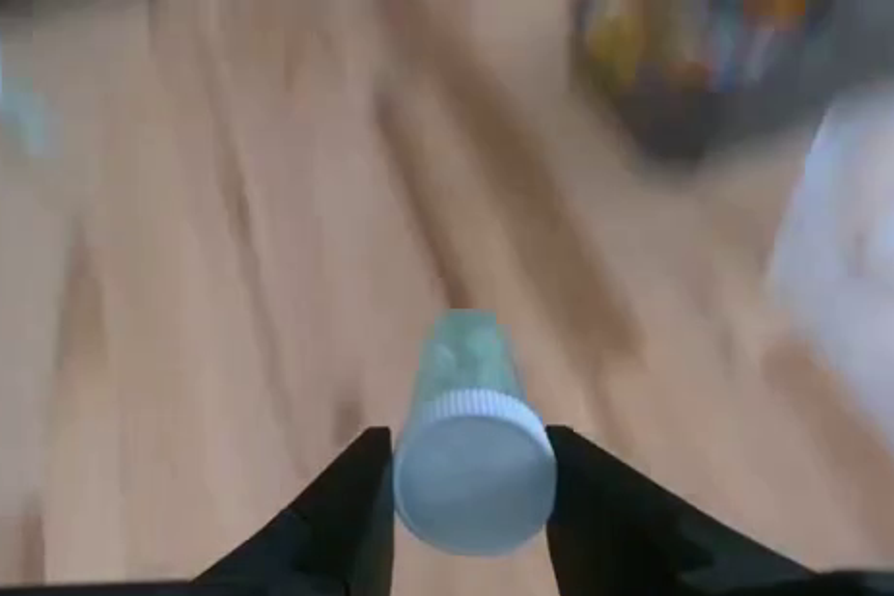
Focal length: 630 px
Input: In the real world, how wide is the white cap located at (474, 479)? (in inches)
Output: That'd be about 0.9 in.
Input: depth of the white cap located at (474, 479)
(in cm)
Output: About 9.1 cm.
